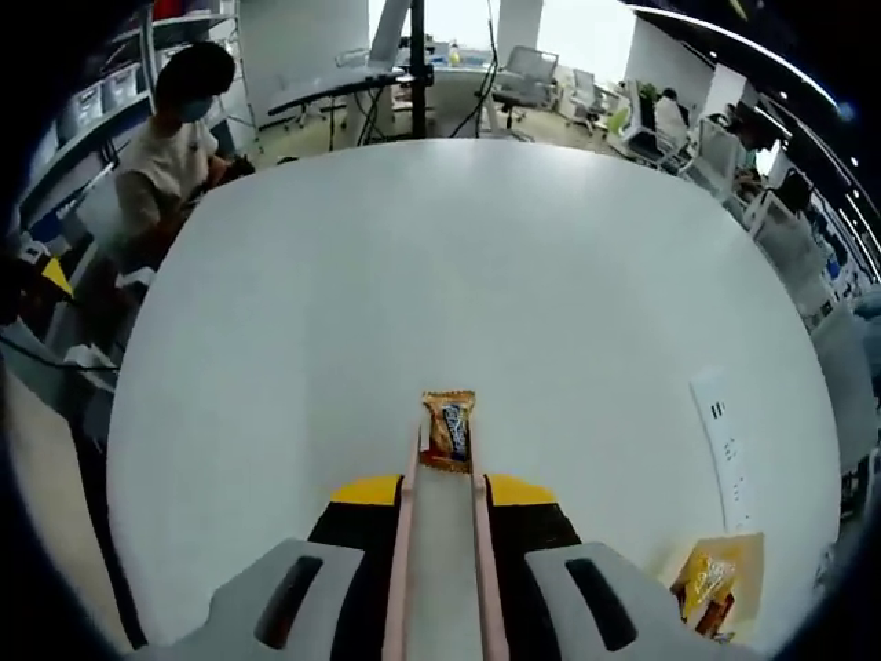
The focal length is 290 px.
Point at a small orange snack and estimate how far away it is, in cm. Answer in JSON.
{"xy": [448, 453], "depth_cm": 12.5}
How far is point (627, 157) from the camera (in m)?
2.374
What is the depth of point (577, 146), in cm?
233.4
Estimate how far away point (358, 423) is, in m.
0.167
